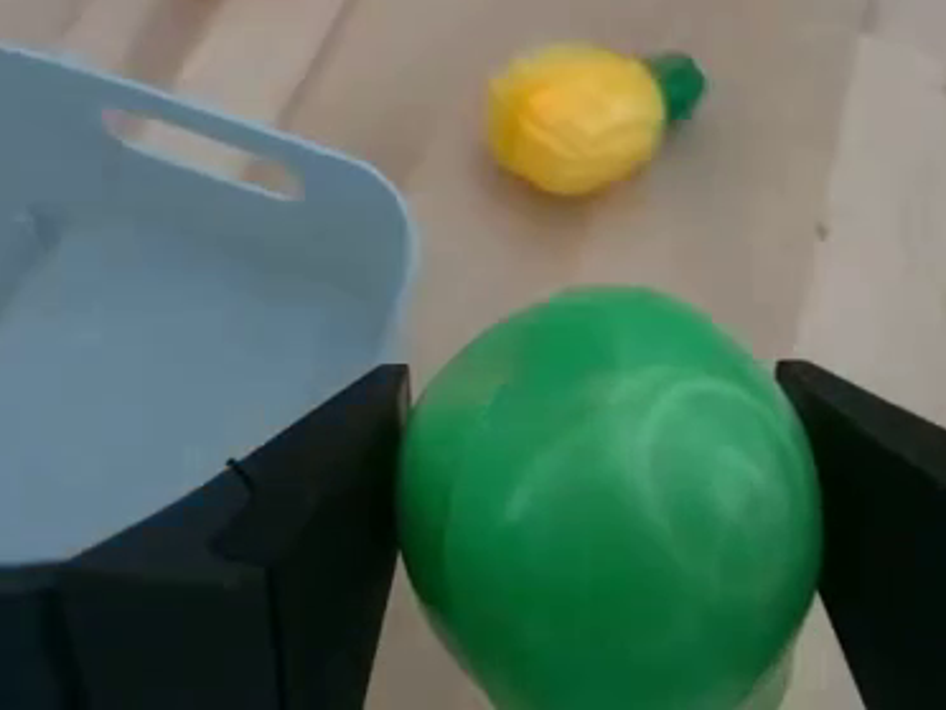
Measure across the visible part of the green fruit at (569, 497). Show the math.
Physical size ~ 4.4 cm
Edges: (397, 497), (820, 497)
Size in the image = 820 - 397 = 423 px
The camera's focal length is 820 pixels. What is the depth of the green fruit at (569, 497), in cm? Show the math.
Distance from the camera = focal length * physical size / size in the image = 820 * 4.4 / 423 = 8.5 cm
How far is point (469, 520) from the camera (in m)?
0.080
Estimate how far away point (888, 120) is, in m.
0.307
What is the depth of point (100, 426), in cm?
24.5
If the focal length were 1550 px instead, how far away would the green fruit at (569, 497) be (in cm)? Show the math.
Distance from the camera = focal length * physical size / size in the image = 1550 * 4.4 / 423 = 16.1 cm
